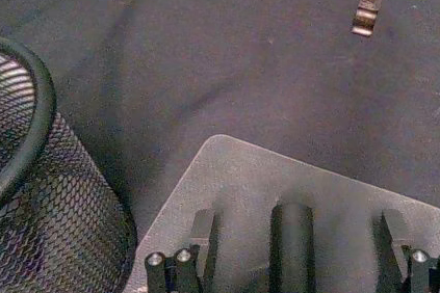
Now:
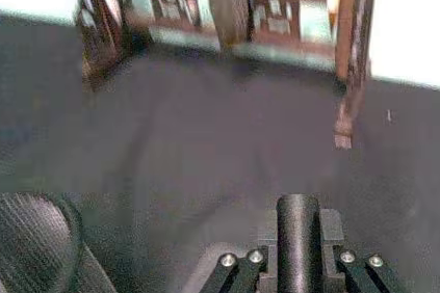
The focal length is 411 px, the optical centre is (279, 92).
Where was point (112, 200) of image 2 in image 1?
[97, 78]
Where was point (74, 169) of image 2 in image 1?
[51, 43]
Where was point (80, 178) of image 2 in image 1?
[58, 52]
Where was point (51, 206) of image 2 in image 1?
[14, 65]
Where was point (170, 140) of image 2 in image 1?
[162, 17]
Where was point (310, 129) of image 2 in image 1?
[325, 14]
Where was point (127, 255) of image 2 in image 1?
[115, 137]
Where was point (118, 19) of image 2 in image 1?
out of view
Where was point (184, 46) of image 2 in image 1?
out of view
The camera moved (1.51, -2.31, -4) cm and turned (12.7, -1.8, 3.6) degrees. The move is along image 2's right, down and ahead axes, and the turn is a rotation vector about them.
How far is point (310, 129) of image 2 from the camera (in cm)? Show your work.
Match in image 1: (325, 14)
Lens distortion: small
With the camera's turn undone = (325, 14) rotated by (-12.7, 1.8, -3.6) degrees = (335, 103)
Disparity in y = 103 - 129 = -26 px
Pixels from centre = 103 - 92 = 11 px
Depth = (focal length * move down - pixels from centre * move ahead) / disparity = (411 * (-2.31) - 11 * (-4)) / (-26) = (-949.41 - (-44)) / (-26) = -905.41 / (-26) = 34.8 cm
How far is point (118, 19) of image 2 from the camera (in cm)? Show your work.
Match in image 1: out of view, so can't triangulate
Depth by eye: about 38.3 cm
